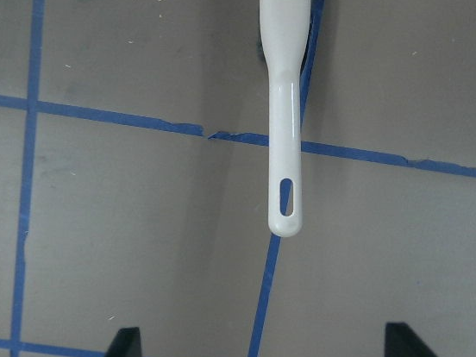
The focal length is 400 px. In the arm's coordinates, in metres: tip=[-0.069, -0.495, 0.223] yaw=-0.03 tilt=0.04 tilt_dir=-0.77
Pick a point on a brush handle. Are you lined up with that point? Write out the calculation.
Brush handle: at (284, 1)
Where the gripper would land: (237, 220)
Gap right in the picture ≈ 0.037 m
Gap up in the picture ≈ 0.176 m
Picture right, in the arm's axes = (cos(yaw), sin(yaw)) = (cos(-0.03), sin(-0.03)) = (1.000, -0.030)
Picture up, in the arm's axes = (-sin(yaw), cos(yaw)) = (0.030, 1.000)
Move = gap right * picture right + gap up * picture up = 0.037 * (1.000, -0.030) + 0.176 * (0.030, 1.000) = (0.042, 0.175) m
Target = tip + move = (-0.069, -0.495) + (0.042, 0.175) = (-0.027, -0.320) m
Length of the move = sqrt(0.042^2 + 0.175^2) = 0.180 m
Lined up (within 0.02 m)? 0.180 >= 0.02, so no
